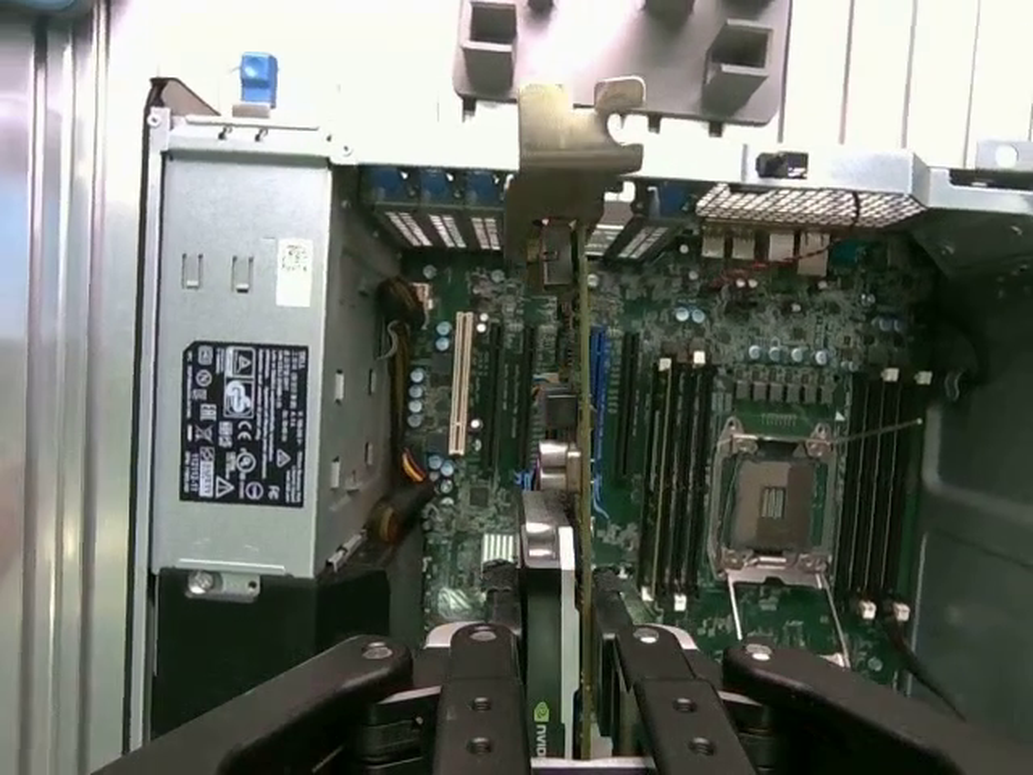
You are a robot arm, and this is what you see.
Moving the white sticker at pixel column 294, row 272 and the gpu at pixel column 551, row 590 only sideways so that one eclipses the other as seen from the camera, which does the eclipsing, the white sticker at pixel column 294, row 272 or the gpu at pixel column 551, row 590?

The gpu

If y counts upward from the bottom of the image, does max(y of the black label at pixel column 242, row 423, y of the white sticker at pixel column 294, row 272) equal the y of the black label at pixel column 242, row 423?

No

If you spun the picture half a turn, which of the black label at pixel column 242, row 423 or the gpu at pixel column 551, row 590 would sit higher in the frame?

The gpu

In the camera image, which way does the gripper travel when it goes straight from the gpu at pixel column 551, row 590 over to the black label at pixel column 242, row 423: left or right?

Left

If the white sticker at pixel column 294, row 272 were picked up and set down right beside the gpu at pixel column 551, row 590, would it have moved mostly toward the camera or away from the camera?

Toward the camera

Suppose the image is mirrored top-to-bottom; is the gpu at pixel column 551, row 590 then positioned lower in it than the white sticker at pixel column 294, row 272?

No

